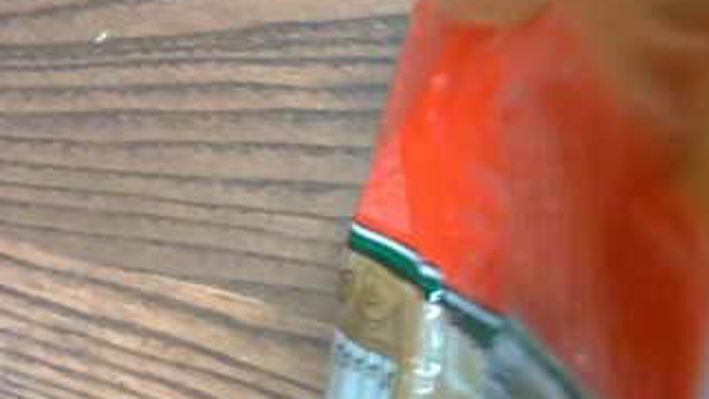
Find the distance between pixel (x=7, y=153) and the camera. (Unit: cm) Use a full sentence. Along the camera's viewing axis, pixel (x=7, y=153) is 19.1 cm out.
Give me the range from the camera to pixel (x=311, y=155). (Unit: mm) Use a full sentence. In camera coordinates, pixel (x=311, y=155) has a depth of 156 mm.
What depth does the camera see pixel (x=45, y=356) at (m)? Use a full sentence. The camera sees pixel (x=45, y=356) at a depth of 0.198 m.
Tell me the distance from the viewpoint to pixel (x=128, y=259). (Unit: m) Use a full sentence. Pixel (x=128, y=259) appears at a camera distance of 0.181 m.
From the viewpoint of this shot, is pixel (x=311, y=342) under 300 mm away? yes
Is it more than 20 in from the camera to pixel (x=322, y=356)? no
